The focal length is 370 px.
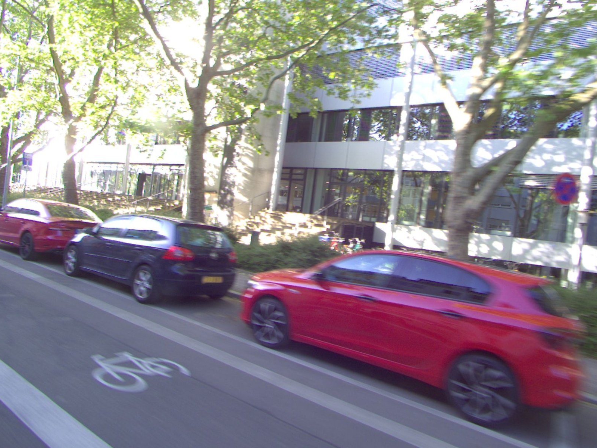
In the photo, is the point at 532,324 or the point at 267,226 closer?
the point at 532,324

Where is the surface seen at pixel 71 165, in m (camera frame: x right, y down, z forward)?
(-10.63, -2.64, 18.09)

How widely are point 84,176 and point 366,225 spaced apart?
35.5 metres

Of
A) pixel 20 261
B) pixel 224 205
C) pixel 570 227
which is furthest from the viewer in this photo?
pixel 224 205

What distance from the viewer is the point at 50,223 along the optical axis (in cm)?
883

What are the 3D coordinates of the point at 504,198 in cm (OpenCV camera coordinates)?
(1483, -178, 2561)

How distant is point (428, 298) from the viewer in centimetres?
380

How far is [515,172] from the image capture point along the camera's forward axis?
22.3 feet

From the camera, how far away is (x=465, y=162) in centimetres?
809

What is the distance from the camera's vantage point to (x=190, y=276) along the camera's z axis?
622 cm

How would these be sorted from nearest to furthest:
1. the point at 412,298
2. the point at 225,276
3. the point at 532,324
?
the point at 532,324
the point at 412,298
the point at 225,276

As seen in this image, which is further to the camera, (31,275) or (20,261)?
(20,261)

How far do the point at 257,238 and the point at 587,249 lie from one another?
592 inches

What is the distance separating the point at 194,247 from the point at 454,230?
547 cm

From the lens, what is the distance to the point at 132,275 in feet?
21.3

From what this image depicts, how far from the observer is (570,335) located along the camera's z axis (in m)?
3.21

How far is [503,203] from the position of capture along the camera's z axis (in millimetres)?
25707

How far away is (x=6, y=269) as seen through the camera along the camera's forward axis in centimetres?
766

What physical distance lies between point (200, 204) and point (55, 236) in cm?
479

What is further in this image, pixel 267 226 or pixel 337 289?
pixel 267 226

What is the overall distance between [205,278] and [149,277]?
35.6 inches

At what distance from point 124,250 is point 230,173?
1633 centimetres

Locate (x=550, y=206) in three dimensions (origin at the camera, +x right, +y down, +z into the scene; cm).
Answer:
(1229, -83, 1723)
